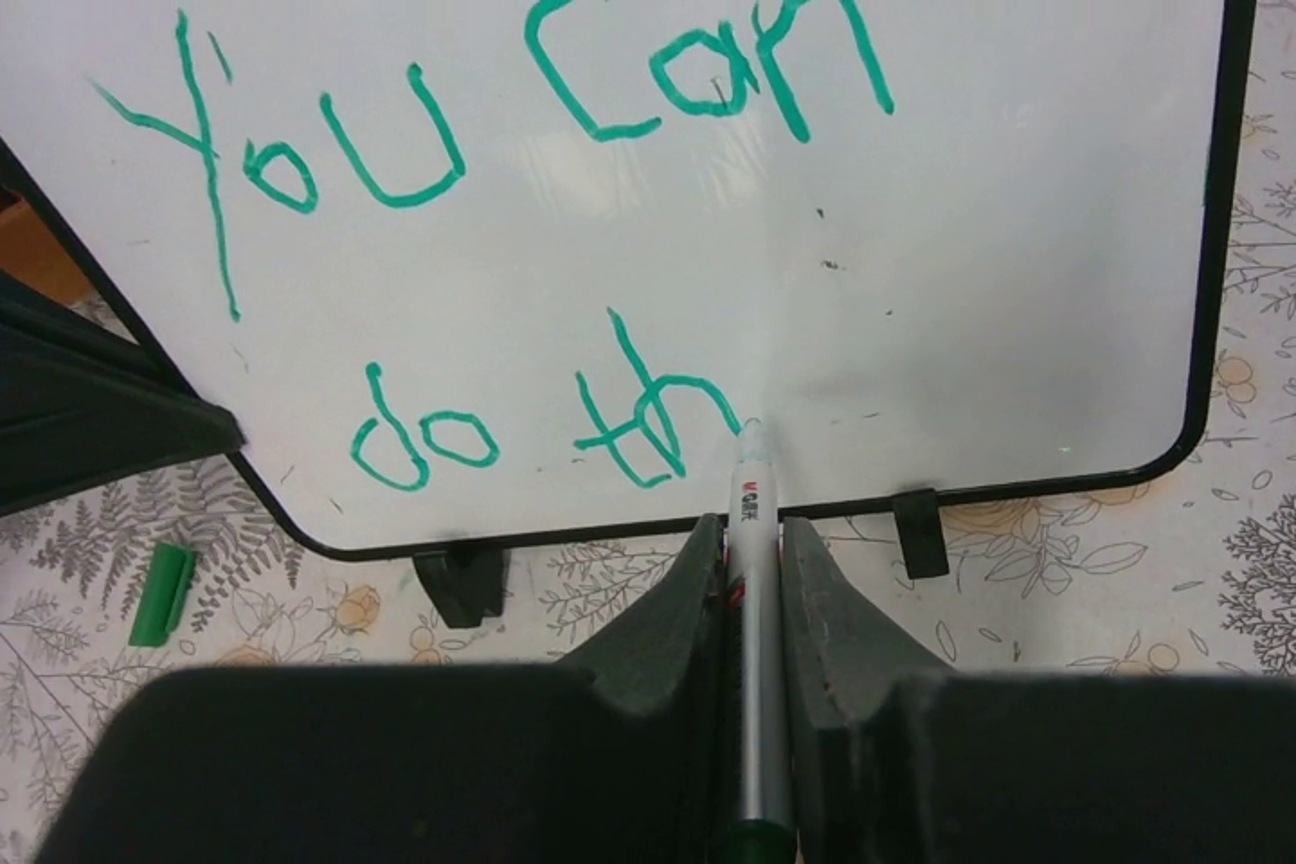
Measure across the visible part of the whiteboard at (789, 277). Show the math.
Physical size ≈ 29.3 cm
Edge pixels: (108, 277), (1208, 277)
Size in pixels = 1208 - 108 = 1100 px
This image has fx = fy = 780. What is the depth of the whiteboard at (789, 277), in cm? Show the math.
Distance = focal length × physical size / size in pixels = 780 × 29.3 / 1100 = 20.8 cm
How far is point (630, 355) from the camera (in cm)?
21.5
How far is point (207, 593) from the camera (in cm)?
31.3
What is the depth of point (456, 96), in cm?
17.8
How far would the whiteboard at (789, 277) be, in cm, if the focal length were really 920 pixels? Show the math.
Distance = focal length × physical size / size in pixels = 920 × 29.3 / 1100 = 24.5 cm
